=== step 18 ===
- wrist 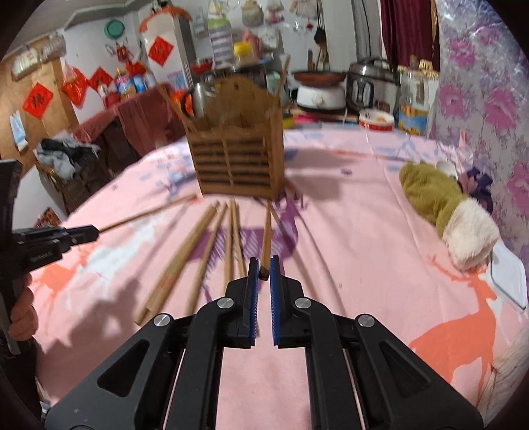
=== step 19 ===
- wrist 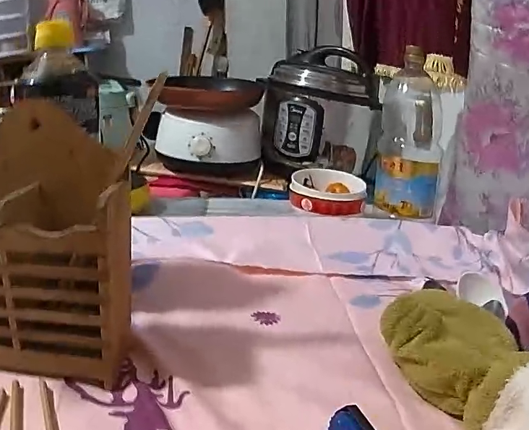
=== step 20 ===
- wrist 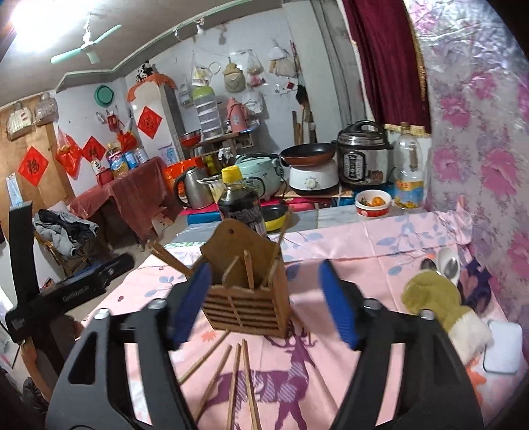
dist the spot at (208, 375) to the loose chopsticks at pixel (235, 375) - 5 centimetres
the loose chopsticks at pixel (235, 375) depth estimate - 23 centimetres
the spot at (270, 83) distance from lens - 201 centimetres
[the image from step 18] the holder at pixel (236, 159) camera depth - 30 centimetres
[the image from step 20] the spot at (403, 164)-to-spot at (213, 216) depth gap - 45 centimetres
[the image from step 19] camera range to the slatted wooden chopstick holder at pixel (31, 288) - 26 centimetres
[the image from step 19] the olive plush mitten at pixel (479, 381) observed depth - 26 centimetres
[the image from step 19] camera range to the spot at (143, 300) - 40 centimetres
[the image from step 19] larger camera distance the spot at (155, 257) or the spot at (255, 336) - the spot at (155, 257)
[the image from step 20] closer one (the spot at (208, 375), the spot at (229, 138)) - the spot at (208, 375)
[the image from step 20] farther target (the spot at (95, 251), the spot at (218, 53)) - the spot at (218, 53)
